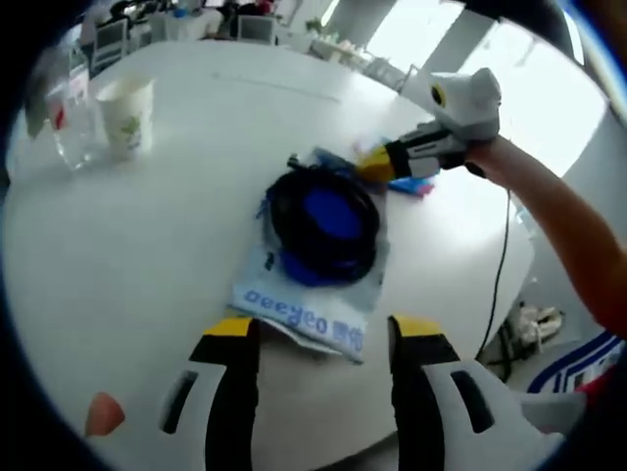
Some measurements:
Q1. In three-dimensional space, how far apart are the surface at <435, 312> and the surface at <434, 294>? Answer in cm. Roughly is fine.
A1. 2 cm

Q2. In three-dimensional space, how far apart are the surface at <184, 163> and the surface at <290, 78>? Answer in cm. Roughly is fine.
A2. 40 cm

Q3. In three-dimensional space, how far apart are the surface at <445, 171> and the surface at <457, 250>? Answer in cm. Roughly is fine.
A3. 30 cm

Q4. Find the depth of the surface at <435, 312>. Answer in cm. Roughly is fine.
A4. 20 cm

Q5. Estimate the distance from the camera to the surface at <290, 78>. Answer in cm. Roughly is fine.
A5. 42 cm

